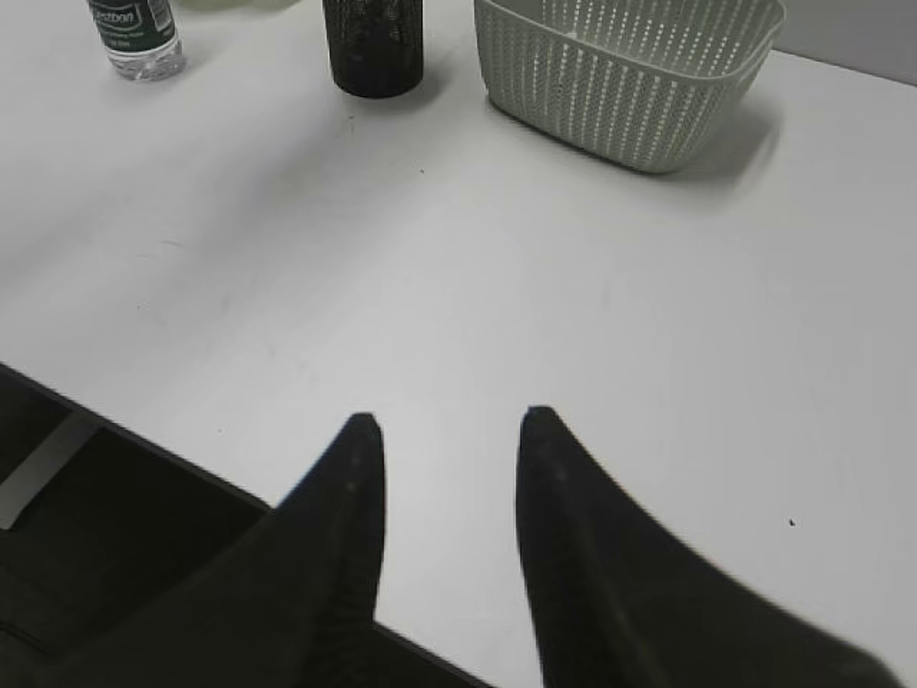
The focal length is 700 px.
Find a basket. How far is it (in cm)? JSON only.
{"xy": [632, 79], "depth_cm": 45.0}
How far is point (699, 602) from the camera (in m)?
0.067
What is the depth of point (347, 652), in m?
0.081
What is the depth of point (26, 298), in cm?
43.0
